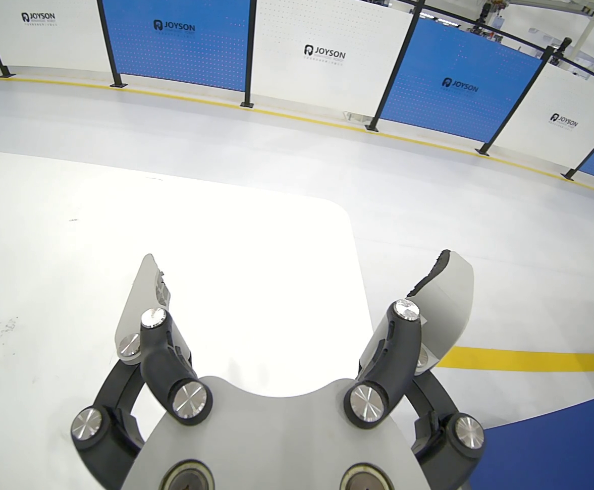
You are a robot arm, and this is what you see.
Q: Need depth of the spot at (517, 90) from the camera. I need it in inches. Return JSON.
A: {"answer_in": 93.0}
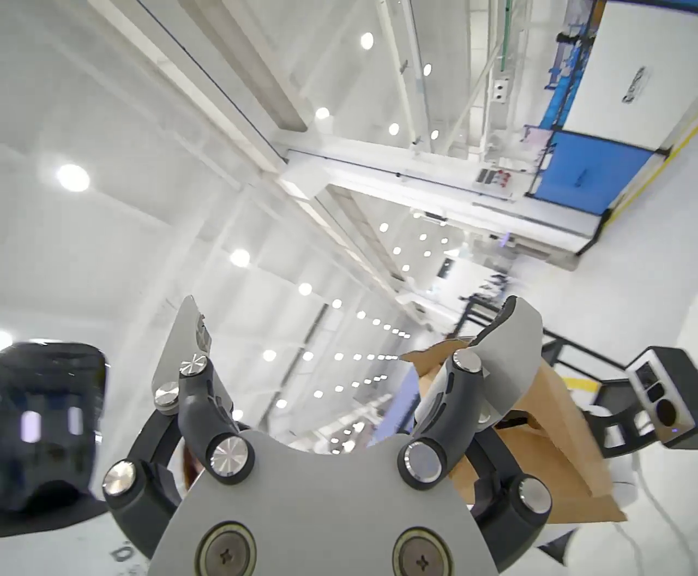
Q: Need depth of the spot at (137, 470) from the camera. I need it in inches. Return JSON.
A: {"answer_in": 2.6}
